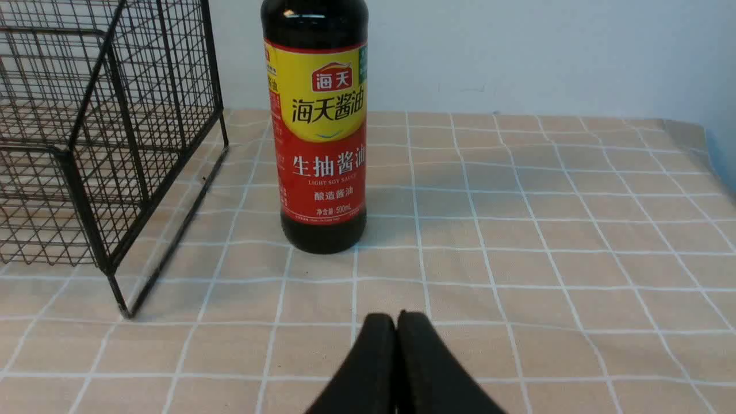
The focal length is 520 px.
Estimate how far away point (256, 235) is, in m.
0.392
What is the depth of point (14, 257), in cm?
36.6
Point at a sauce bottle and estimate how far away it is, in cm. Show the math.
Location: (318, 144)
Opposite edges: (272, 127), (365, 127)
Size in the image = 365 - 272 = 93 px
Real size ≈ 5.7 cm
Depth = focal length · real size / size in the image = 520 · 5.7 / 93 = 31.9 cm
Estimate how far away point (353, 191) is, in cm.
34.9
